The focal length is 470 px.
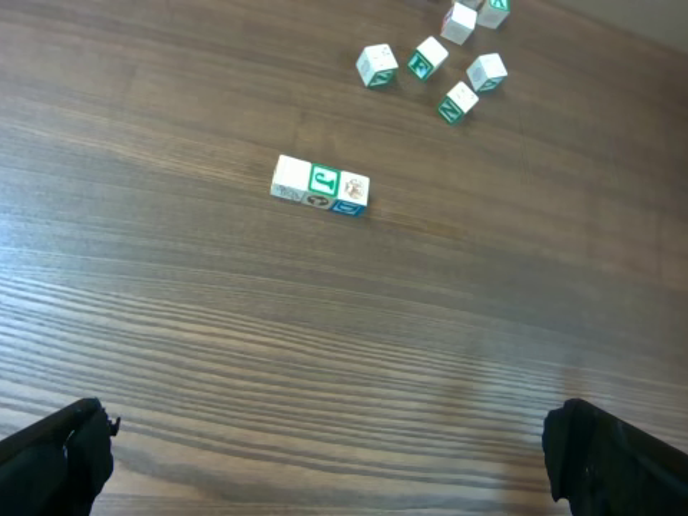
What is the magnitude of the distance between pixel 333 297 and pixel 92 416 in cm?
35.7

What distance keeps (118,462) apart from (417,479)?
0.254 m

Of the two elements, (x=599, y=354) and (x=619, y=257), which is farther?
(x=619, y=257)

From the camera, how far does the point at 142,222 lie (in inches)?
16.13

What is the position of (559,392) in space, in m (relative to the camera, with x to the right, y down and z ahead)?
(0.226, 0.141, 0.488)

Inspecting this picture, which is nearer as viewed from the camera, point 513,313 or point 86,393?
point 86,393

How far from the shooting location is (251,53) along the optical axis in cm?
48.9

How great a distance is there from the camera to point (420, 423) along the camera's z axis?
1.428 feet

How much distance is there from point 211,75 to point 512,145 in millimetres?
354

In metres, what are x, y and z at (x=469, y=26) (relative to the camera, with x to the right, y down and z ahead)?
(0.150, -0.277, 0.557)

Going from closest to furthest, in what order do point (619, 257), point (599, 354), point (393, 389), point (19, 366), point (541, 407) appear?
point (19, 366) < point (393, 389) < point (541, 407) < point (599, 354) < point (619, 257)

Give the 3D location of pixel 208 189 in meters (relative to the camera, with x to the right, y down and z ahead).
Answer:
(-0.127, -0.064, 0.435)

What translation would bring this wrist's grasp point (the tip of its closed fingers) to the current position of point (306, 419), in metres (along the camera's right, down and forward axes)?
(-0.031, 0.107, 0.311)

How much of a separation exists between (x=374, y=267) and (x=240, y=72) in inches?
9.62

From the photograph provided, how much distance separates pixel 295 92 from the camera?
1.612 feet

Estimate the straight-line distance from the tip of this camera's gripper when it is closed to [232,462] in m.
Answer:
0.327

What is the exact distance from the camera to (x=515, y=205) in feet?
1.772

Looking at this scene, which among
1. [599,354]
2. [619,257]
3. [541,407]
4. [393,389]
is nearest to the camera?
[393,389]

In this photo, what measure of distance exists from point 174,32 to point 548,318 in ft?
1.628

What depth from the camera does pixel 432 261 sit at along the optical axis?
48.5 centimetres

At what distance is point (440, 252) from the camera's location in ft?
1.613

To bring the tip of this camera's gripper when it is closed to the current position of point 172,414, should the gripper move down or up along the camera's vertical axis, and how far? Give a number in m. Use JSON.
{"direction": "down", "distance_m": 0.094}

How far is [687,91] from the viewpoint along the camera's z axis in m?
0.697

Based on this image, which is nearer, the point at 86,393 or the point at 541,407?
the point at 86,393

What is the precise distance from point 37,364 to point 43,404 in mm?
31

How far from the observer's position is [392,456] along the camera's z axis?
16.49 inches

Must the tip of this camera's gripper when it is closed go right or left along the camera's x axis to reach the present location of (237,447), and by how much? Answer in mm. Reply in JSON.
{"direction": "left", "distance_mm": 86}
